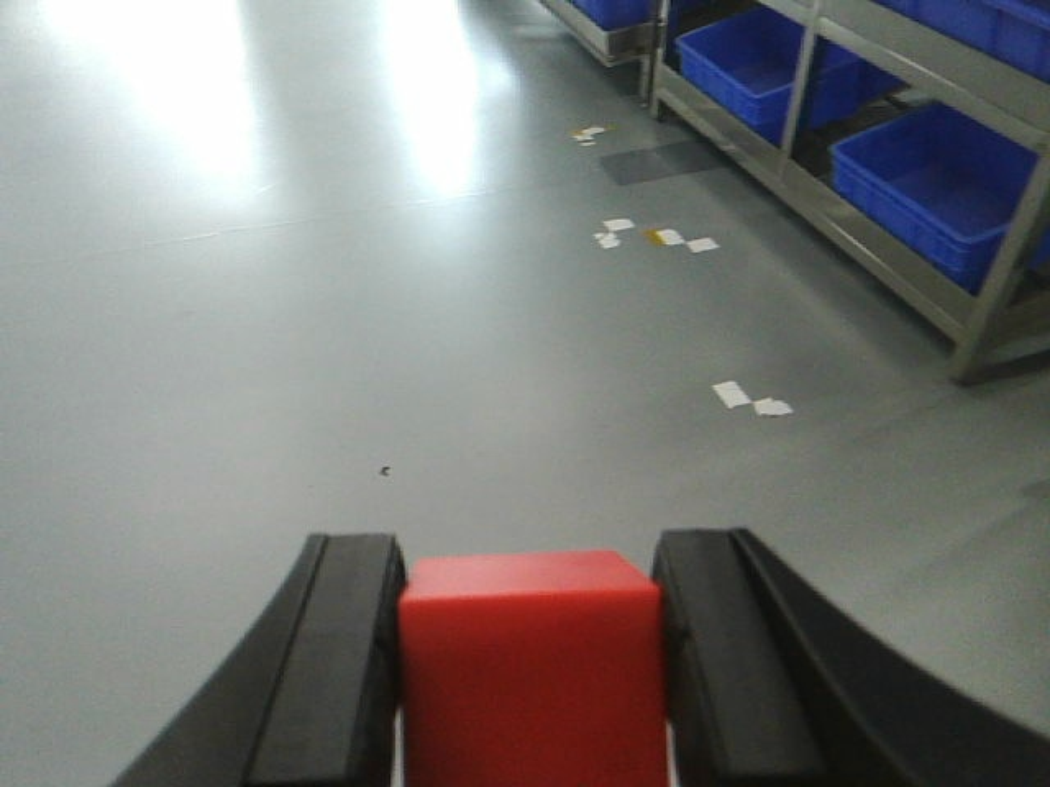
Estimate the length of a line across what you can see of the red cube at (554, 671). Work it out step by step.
Physical size ≈ 3.3 cm
Edge pixels: (404, 677), (662, 667)
Size in the image = √((662 - 404)² + (677 - 667)²) = 258 px
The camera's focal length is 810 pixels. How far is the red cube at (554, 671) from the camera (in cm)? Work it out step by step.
Distance from the camera = focal length × physical size / size in the image = 810 × 3.3 / 258 = 10.4 cm
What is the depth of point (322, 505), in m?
1.378
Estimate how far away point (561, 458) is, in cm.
146.4
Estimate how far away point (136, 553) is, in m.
1.300
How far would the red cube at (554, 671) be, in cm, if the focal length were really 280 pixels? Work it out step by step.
Distance from the camera = focal length × physical size / size in the image = 280 × 3.3 / 258 = 3.6 cm
